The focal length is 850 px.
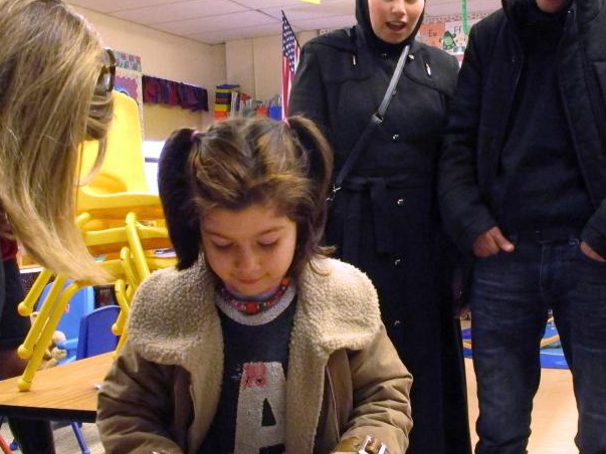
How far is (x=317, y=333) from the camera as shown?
1.19 metres

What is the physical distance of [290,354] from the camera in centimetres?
120

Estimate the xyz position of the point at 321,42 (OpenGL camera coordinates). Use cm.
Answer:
(4, 43, -197)

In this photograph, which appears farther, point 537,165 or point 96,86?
point 537,165

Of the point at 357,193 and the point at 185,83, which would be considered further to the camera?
the point at 185,83

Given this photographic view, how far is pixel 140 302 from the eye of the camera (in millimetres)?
1265

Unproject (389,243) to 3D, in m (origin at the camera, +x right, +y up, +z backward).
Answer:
(0.19, -0.04, -1.83)

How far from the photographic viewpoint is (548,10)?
5.60ft

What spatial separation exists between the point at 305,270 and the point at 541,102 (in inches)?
27.5

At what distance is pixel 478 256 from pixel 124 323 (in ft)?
2.77

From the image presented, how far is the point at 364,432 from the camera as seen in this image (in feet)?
3.85

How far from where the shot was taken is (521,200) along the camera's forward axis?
1.69 metres

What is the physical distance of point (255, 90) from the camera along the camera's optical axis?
8.99 m

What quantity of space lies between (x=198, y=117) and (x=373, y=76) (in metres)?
7.21

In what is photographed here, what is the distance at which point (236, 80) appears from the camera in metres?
9.02

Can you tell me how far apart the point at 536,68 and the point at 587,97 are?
13cm

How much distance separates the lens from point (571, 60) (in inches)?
65.4

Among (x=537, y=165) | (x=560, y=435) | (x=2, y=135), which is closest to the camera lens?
(x=2, y=135)

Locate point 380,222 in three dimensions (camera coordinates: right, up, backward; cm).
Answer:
(17, 1, -183)

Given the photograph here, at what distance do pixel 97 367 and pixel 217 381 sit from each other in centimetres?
113

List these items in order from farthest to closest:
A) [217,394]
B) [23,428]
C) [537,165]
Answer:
[23,428]
[537,165]
[217,394]

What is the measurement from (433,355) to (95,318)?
1.58m

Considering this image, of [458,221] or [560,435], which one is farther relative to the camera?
[560,435]
